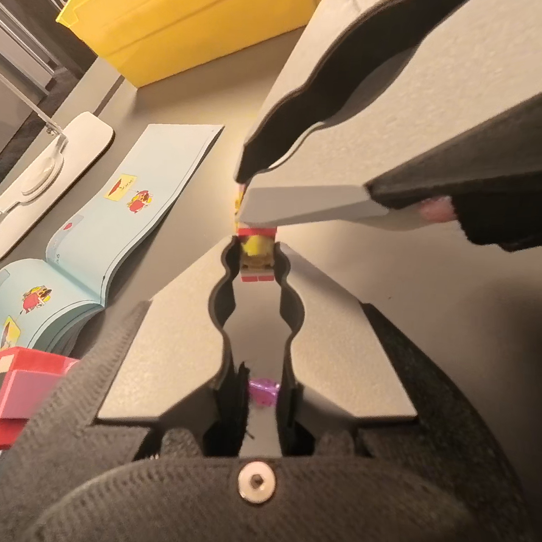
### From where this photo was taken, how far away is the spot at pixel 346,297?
Somewhere near 9.9 cm.

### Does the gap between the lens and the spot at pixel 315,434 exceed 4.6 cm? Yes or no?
yes

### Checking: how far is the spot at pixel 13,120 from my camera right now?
About 315.2 cm.

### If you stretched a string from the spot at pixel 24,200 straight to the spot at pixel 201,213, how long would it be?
Approximately 31.4 cm.

